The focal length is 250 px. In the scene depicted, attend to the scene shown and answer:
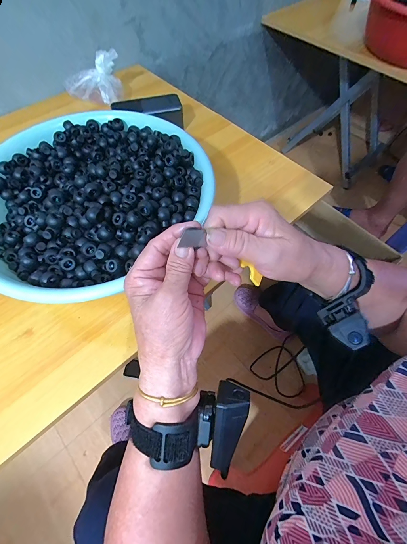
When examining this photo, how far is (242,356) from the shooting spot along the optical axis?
0.75 meters

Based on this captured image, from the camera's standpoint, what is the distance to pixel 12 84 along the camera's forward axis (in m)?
0.48

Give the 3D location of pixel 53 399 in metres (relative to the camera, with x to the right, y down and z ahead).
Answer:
(-0.163, 0.138, 0.279)

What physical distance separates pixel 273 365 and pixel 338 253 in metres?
0.57

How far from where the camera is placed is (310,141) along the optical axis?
1.00 meters

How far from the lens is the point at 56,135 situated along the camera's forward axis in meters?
0.34

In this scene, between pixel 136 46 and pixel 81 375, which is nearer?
pixel 81 375

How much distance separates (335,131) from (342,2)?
54.7 centimetres

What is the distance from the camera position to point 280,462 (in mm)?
421

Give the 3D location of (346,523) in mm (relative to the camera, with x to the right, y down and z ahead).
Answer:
(89, 156, 157)

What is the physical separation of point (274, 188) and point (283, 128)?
2.488ft

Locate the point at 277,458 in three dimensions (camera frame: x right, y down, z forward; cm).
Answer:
(12.8, 32.1, 44.0)

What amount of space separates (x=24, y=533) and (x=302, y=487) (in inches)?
28.95

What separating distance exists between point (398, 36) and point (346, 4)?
185 millimetres

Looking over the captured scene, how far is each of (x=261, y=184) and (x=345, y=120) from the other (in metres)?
0.50

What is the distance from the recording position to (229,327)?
78.1 centimetres

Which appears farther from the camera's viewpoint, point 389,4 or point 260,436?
point 260,436

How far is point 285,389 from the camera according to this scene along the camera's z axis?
27.46 inches

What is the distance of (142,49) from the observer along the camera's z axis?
577mm

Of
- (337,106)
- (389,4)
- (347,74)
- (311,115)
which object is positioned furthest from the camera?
(311,115)

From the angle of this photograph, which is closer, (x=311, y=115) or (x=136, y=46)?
(x=136, y=46)

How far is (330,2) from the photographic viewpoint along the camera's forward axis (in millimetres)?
504

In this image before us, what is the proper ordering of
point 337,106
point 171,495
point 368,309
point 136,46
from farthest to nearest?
1. point 337,106
2. point 136,46
3. point 368,309
4. point 171,495
